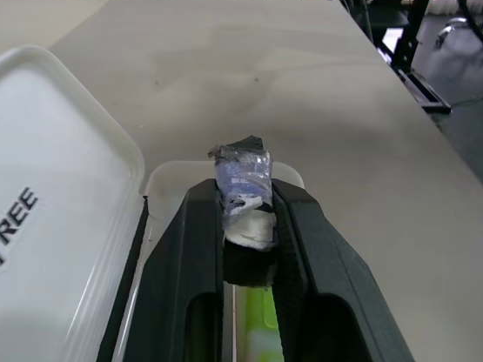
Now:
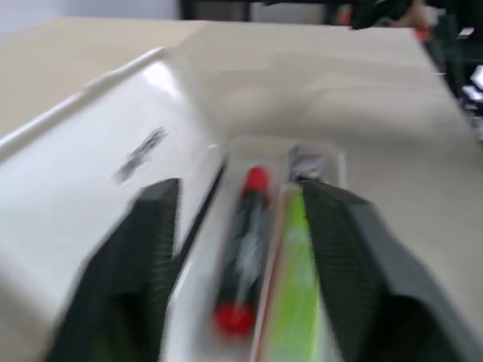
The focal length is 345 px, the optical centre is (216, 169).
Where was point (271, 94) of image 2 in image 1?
[198, 88]
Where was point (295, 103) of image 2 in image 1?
[229, 98]
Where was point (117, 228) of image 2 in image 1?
on the gripper
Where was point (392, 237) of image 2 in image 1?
on the gripper
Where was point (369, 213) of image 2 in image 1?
on the gripper
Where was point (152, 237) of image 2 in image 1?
on the gripper
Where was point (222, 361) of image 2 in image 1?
out of view
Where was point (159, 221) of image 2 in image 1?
on the gripper
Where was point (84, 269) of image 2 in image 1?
on the gripper
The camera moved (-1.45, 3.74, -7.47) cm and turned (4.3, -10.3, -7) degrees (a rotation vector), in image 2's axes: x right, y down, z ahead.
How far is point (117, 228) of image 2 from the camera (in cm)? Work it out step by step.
In image 1: it moves with the camera, so can't triangulate
Depth ≈ 7.4 cm
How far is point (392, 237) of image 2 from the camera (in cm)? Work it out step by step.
In image 1: it moves with the camera, so can't triangulate
Depth ≈ 6.8 cm
